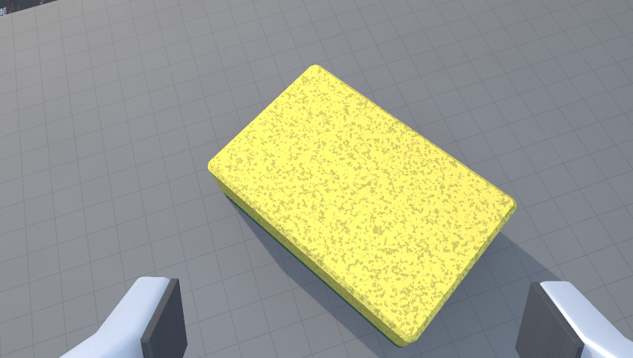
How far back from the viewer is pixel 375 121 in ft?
0.652

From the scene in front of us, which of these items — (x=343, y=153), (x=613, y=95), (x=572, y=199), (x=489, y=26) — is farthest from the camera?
(x=489, y=26)

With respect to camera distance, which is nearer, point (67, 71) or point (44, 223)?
point (44, 223)

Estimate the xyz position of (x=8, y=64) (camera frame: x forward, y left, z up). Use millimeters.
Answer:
(267, 184, 69)

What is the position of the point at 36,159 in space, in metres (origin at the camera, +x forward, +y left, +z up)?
(0.239, 0.150, 0.010)

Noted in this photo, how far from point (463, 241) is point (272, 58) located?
0.151 m

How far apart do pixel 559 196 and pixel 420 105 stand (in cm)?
8.2

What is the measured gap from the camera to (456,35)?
25.8 cm

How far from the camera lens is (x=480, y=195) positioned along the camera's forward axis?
182 millimetres

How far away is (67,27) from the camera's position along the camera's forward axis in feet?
0.908

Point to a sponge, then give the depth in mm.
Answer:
[362,201], 184 mm

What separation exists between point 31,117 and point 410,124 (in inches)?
8.27

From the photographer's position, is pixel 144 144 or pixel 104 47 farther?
pixel 104 47

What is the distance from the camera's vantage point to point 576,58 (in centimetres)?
24.7

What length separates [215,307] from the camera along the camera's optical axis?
203 mm

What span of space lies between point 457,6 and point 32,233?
26.3cm

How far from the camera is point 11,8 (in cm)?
156.5

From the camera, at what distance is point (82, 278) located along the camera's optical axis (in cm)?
21.2
